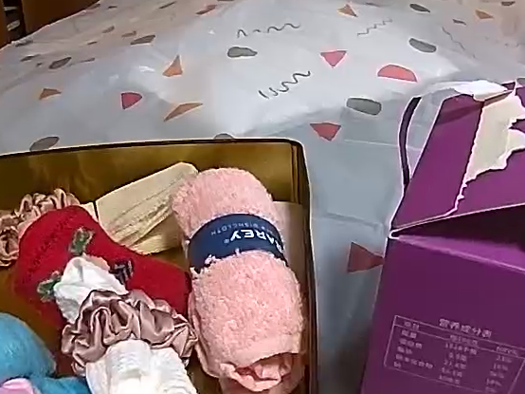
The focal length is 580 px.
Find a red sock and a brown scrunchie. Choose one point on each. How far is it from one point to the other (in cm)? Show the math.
Red sock: at (66, 234), depth: about 26.5 cm
Brown scrunchie: at (109, 320), depth: about 22.3 cm
Gap in the image plane: about 5.2 cm
Depth gap = 26.5 - 22.3 = 4.2 cm
Distance = sqrt(gap in the image plane^2 + depth gap^2) = sqrt(5.2^2 + 4.2^2) = 6.7 cm
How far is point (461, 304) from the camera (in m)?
0.171
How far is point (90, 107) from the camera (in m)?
0.508
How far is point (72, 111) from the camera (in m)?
0.503
